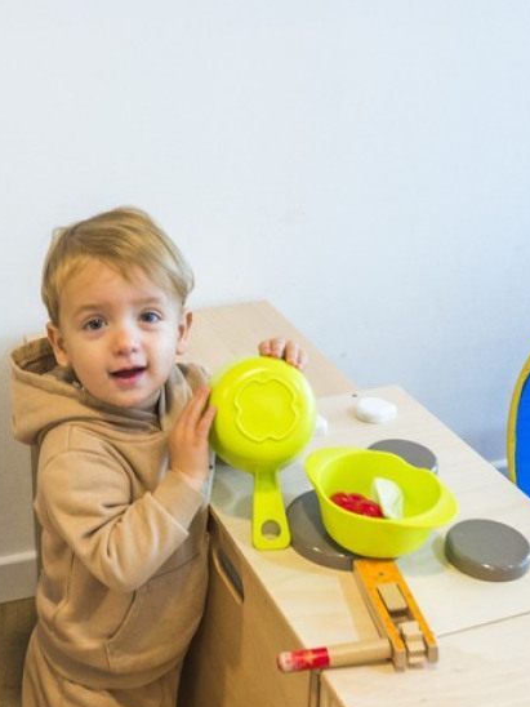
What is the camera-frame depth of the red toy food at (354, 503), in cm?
103.7
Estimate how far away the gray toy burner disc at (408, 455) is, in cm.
114.4
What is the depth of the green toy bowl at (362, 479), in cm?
103.2
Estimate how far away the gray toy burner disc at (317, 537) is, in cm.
101.2
